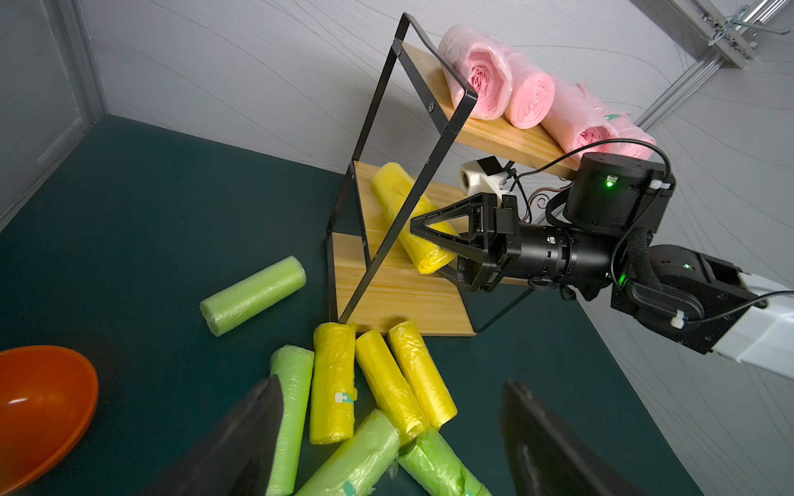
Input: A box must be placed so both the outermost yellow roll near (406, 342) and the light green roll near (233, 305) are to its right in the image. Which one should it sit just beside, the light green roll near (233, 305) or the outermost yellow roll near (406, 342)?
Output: the light green roll
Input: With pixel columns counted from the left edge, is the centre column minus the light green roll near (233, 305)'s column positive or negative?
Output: positive
